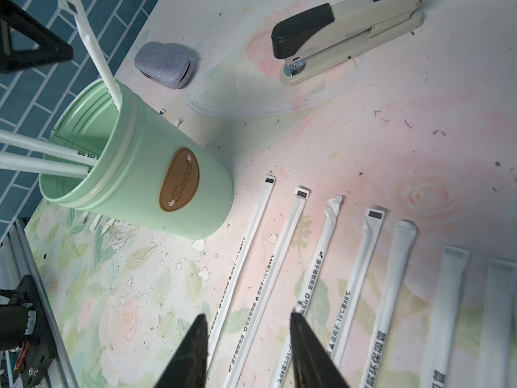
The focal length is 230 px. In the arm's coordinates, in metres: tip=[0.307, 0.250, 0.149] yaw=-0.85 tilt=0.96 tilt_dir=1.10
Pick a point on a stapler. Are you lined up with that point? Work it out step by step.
Stapler: pixel (348, 25)
Where the gripper would land, going straight down: (314, 310)
Gap right in the image ≈ 0.071 m
Gap up in the image ≈ 0.254 m
Image right, in the arm's axes = (cos(yaw), sin(yaw)) = (cos(-0.85), sin(-0.85)) = (0.660, -0.751)
Image up, in the arm's axes = (-sin(yaw), cos(yaw)) = (0.751, 0.660)
Move = gap right * image right + gap up * image up = 0.071 * (0.660, -0.751) + 0.254 * (0.751, 0.660) = (0.238, 0.114) m
Target = tip + move = (0.307, 0.250) + (0.238, 0.114) = (0.545, 0.364) m
Length of the move = sqrt(0.238^2 + 0.114^2) = 0.264 m
Lined up (within 0.02 m)? 0.264 >= 0.02, so no
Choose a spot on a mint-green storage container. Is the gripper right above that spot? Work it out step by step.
Mint-green storage container: pixel (139, 177)
Where the gripper would land, going straight down: (314, 310)
Gap right in the image ≈ -0.097 m
Gap up in the image ≈ 0.088 m
Image right, in the arm's axes = (cos(yaw), sin(yaw)) = (cos(-0.85), sin(-0.85)) = (0.660, -0.751)
Image up, in the arm's axes = (-sin(yaw), cos(yaw)) = (0.751, 0.660)
Move = gap right * image right + gap up * image up = -0.097 * (0.660, -0.751) + 0.088 * (0.751, 0.660) = (0.002, 0.131) m
Target = tip + move = (0.307, 0.250) + (0.002, 0.131) = (0.309, 0.381) m
Length of the move = sqrt(0.002^2 + 0.131^2) = 0.131 m
Lined up (within 0.02 m)? 0.131 >= 0.02, so no
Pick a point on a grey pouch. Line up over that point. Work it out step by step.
Grey pouch: pixel (164, 63)
Where the gripper would land, going straight down: (314, 310)
Gap right in the image ≈ -0.212 m
Gap up in the image ≈ 0.362 m
Image right, in the arm's axes = (cos(yaw), sin(yaw)) = (cos(-0.85), sin(-0.85)) = (0.660, -0.751)
Image up, in the arm's axes = (-sin(yaw), cos(yaw)) = (0.751, 0.660)
Move = gap right * image right + gap up * image up = -0.212 * (0.660, -0.751) + 0.362 * (0.751, 0.660) = (0.132, 0.398) m
Target = tip + move = (0.307, 0.250) + (0.132, 0.398) = (0.439, 0.648) m
Length of the move = sqrt(0.132^2 + 0.398^2) = 0.419 m
Already lined up (within 0.02 m)? 0.419 >= 0.02, so no
